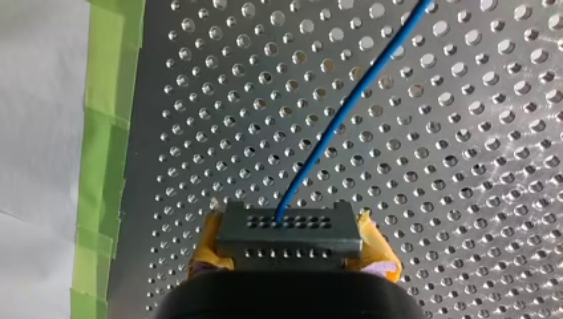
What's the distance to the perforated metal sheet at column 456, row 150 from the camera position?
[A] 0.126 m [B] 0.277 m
B
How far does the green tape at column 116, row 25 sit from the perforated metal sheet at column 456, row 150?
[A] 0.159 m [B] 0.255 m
B
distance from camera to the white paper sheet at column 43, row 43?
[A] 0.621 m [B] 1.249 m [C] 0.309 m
C
